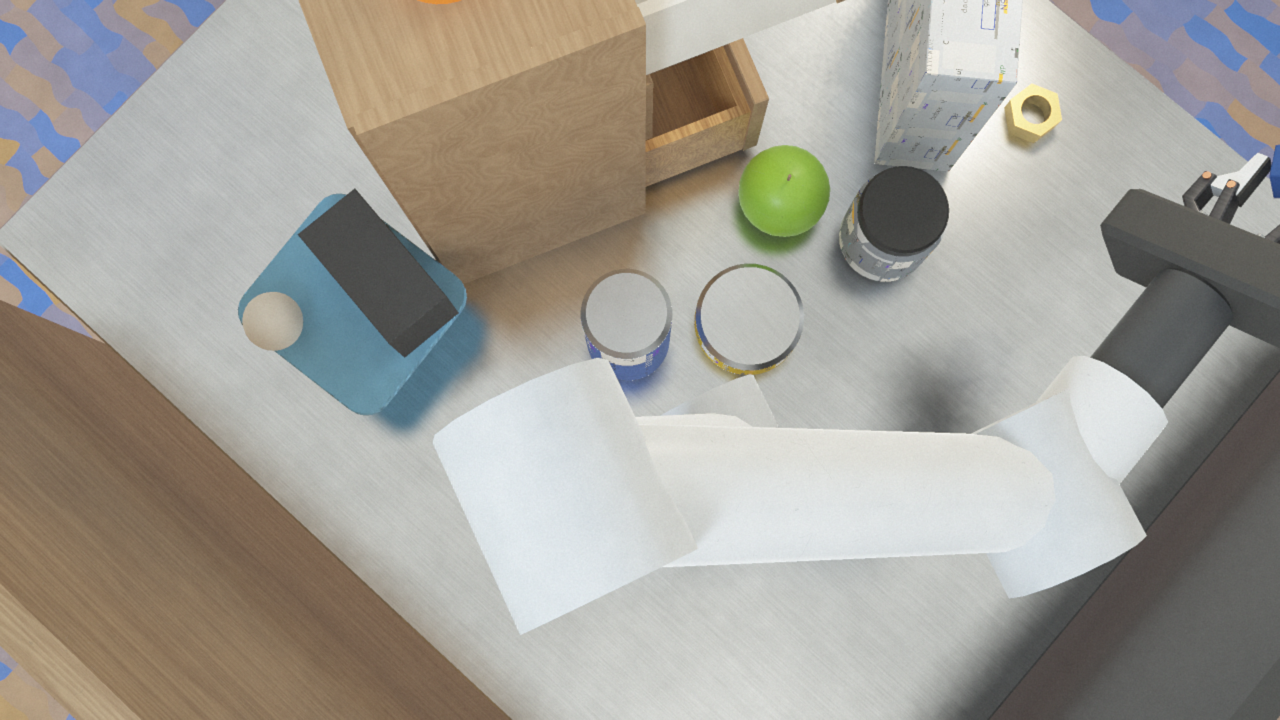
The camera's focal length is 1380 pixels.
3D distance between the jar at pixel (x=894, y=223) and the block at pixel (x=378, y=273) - 37.8cm
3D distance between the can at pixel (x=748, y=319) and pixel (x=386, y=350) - 27.8cm
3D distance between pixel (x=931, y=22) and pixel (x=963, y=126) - 11.3cm
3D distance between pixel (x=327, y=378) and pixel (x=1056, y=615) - 58.7cm
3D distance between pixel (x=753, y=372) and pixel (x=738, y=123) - 19.3cm
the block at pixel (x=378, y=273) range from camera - 96.6cm
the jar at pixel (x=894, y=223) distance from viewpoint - 102.4cm
